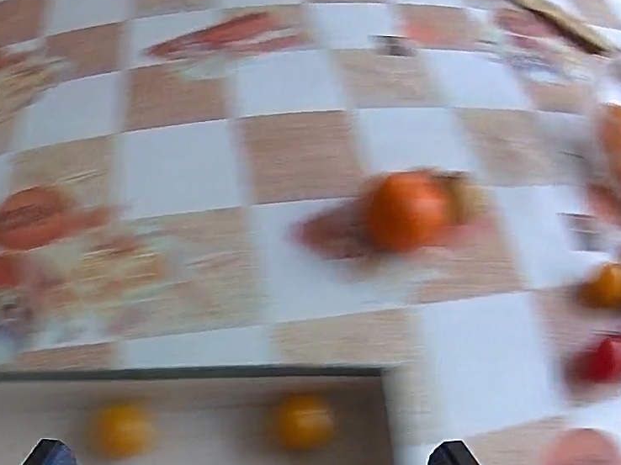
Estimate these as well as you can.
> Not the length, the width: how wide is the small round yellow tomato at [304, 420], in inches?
I'd put it at 0.9in.
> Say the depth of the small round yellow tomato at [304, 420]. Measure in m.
0.188m from the camera.
